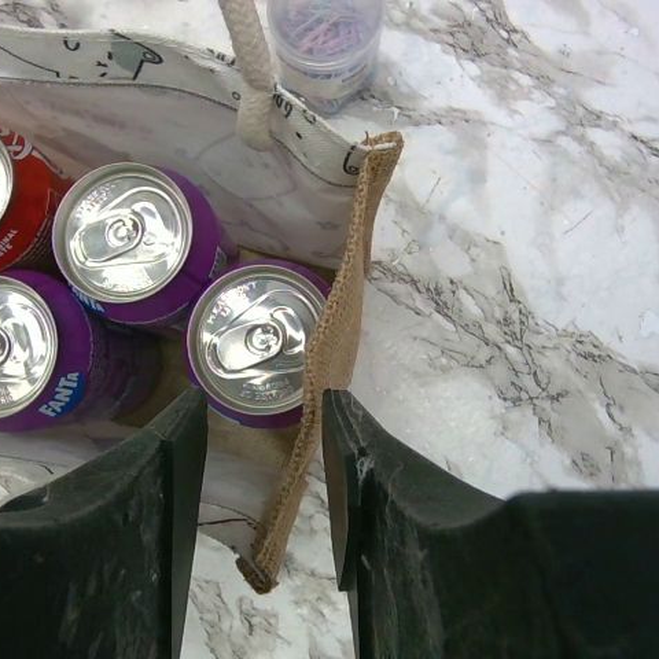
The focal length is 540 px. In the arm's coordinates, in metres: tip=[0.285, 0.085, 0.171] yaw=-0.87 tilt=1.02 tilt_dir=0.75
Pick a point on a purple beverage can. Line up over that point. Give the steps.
Purple beverage can: at (254, 319)
Where the gripper would land: (277, 399)
Offset right in the picture ≈ -0.007 m
Offset up in the picture ≈ 0.028 m
Picture right, in the arm's axes = (cos(yaw), sin(yaw)) = (cos(-0.87), sin(-0.87)) = (0.645, -0.764)
Picture up, in the arm's axes = (-sin(yaw), cos(yaw)) = (0.764, 0.645)
Move = offset right · picture right + offset up · picture up = -0.007 · (0.645, -0.764) + 0.028 · (0.764, 0.645) = (0.017, 0.023) m
Target = tip + move = (0.285, 0.085) + (0.017, 0.023) = (0.302, 0.108) m
Length of the move = √(0.017² + 0.023²) = 0.029 m
Lined up already (within 0.02 m)? 0.029 ≥ 0.02, so no
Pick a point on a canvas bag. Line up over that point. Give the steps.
Canvas bag: at (294, 191)
Where the gripper would land: (277, 399)
Offset right in the picture ≈ 0.007 m
Offset up in the picture ≈ 0.079 m
Picture right, in the arm's axes = (cos(yaw), sin(yaw)) = (cos(-0.87), sin(-0.87)) = (0.645, -0.764)
Picture up, in the arm's axes = (-sin(yaw), cos(yaw)) = (0.764, 0.645)
Move = offset right · picture right + offset up · picture up = 0.007 · (0.645, -0.764) + 0.079 · (0.764, 0.645) = (0.065, 0.046) m
Target = tip + move = (0.285, 0.085) + (0.065, 0.046) = (0.350, 0.131) m
Length of the move = √(0.065² + 0.046²) = 0.080 m
Lined up already (within 0.02 m)? 0.080 ≥ 0.02, so no
